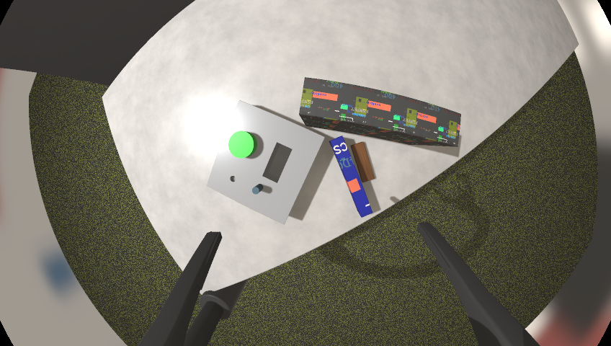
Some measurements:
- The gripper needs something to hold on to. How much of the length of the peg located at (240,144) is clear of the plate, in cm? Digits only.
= 1.9
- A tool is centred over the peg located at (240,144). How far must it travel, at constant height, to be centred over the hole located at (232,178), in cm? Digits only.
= 6.2
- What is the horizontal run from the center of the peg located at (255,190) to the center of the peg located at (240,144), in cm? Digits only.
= 7.5
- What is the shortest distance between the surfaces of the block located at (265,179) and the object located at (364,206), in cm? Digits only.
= 1.0
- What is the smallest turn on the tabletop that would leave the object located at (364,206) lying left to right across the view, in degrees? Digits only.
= 66
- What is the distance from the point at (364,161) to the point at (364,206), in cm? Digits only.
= 7.9
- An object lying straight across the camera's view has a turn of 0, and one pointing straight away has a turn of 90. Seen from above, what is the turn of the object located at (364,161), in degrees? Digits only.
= 71
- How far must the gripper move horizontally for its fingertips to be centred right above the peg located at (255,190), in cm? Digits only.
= 10.0
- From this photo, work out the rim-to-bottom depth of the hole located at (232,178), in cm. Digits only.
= 0.8
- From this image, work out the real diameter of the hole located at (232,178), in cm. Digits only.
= 1.1
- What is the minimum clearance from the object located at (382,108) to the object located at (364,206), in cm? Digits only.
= 0.9
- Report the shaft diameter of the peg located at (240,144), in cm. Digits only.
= 4.2
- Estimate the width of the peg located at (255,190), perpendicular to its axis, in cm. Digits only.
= 1.2
